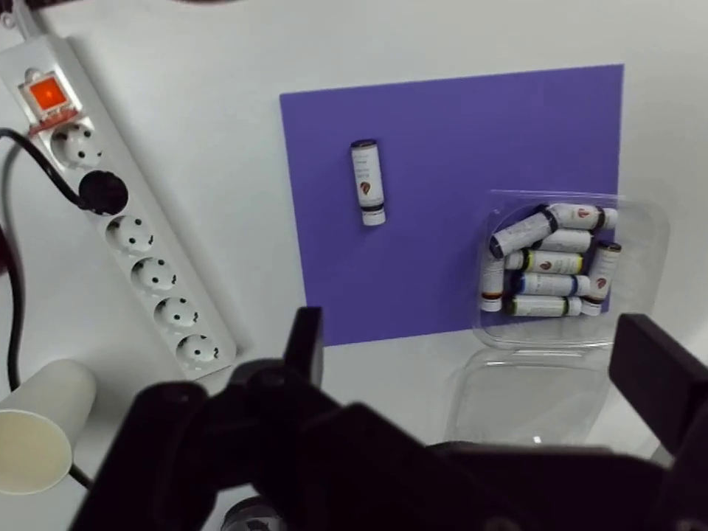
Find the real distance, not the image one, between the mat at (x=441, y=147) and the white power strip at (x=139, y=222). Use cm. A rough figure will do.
Best guess: 29 centimetres.
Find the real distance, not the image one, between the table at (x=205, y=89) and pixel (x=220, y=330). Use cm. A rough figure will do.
Best guess: 22 centimetres.
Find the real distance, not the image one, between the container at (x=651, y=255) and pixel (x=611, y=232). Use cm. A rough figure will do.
Best guess: 6 centimetres.
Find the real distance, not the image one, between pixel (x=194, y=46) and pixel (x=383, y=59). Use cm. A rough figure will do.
Best guess: 16 centimetres.
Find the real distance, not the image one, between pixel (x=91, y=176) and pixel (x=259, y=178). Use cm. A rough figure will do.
Best guess: 14 centimetres.
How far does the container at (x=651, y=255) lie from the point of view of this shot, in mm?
The camera is 572 millimetres from the container at (x=651, y=255).
